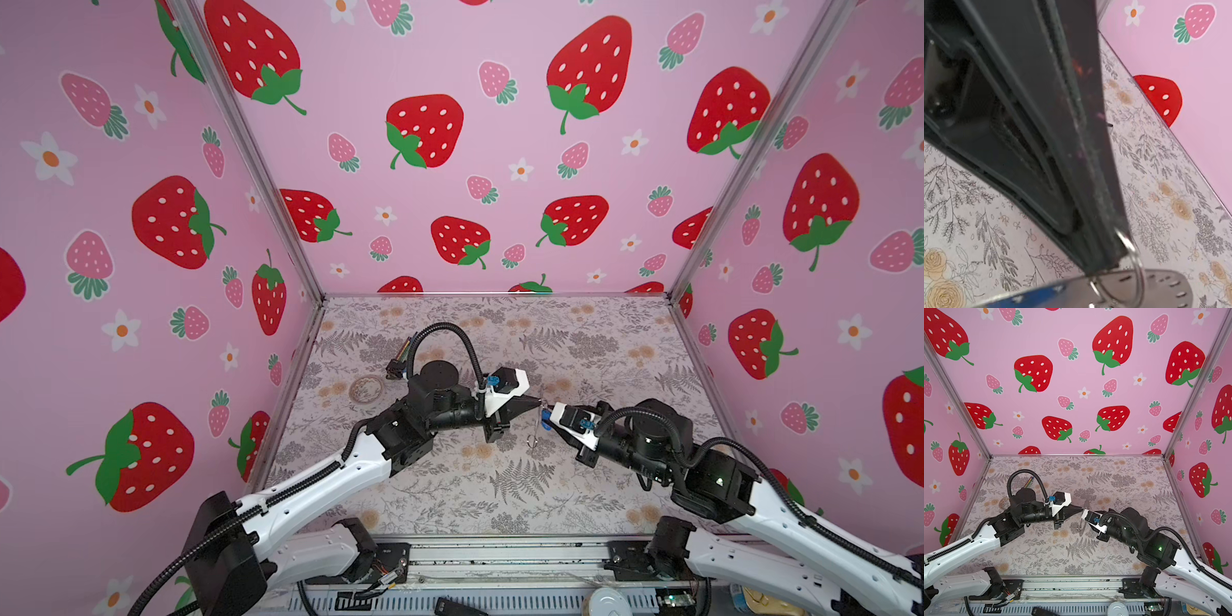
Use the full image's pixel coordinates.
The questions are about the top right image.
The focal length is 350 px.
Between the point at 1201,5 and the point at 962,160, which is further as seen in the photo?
the point at 1201,5

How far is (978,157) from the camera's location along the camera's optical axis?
109mm

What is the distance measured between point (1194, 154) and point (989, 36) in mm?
726

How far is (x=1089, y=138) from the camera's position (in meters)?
0.091

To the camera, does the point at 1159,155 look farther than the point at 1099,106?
Yes

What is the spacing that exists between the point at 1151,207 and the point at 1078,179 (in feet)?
1.688

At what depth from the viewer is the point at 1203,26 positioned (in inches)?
28.25

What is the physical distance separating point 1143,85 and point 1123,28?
0.491 ft

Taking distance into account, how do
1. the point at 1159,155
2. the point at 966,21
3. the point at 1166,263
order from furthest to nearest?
the point at 1159,155
the point at 1166,263
the point at 966,21

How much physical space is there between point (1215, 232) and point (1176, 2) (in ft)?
1.493

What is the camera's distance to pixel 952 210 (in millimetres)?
417

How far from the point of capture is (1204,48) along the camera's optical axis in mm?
721

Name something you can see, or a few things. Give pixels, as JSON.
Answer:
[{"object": "small wire split ring", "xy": [1134, 282]}]

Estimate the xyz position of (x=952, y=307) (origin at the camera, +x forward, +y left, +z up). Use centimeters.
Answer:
(35.3, 12.8, -14.6)

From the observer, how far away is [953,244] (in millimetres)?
393

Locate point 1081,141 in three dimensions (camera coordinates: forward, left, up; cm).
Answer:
(8.8, -0.1, 0.3)

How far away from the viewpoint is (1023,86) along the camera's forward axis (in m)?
0.082

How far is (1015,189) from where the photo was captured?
4.10 inches
